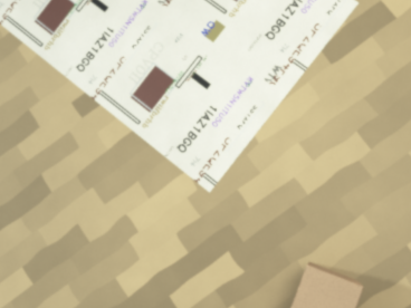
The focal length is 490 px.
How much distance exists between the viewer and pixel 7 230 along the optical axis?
0.467 m

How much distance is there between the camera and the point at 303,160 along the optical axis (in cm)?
41.4

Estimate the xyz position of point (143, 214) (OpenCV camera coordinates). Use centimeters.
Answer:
(-5.5, 5.4, 43.9)

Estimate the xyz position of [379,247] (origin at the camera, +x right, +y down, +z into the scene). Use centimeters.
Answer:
(14.2, 7.6, 38.6)

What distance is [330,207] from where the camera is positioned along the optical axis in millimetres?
401

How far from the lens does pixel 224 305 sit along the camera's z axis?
407mm

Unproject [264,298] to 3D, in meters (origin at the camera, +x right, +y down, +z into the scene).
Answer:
(0.049, 0.121, 0.400)

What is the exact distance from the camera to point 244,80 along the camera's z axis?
439mm

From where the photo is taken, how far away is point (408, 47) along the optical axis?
41.0cm

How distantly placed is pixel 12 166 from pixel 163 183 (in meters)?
0.149

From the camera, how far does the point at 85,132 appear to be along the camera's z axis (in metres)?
0.466

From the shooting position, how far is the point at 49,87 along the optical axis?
483 millimetres

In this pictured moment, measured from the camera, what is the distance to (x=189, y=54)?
0.456 m
